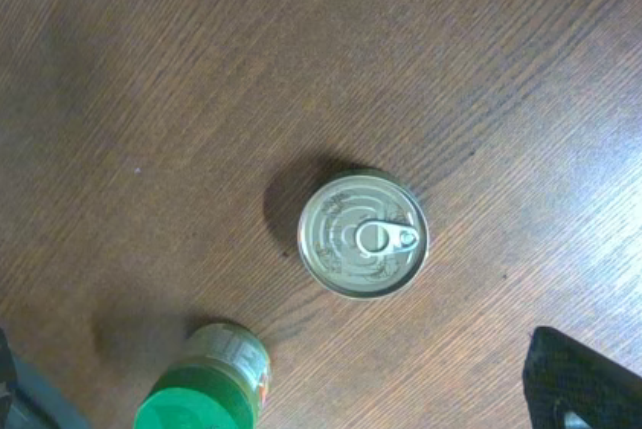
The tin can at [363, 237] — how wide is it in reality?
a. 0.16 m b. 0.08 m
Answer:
b
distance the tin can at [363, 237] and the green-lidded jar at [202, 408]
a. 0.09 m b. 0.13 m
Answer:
b
